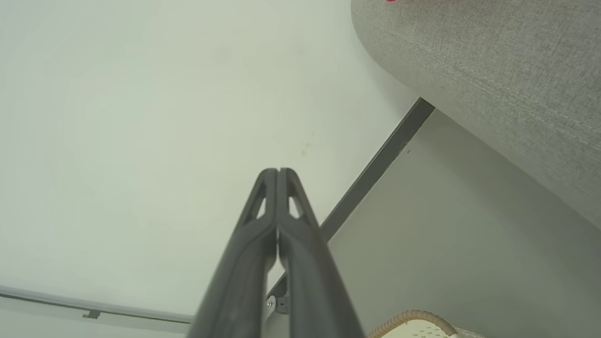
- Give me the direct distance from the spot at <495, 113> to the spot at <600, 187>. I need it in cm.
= 7.4
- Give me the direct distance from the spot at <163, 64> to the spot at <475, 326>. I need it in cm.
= 62.6
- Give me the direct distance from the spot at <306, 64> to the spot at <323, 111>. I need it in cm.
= 10.3
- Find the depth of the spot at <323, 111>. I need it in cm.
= 60.3
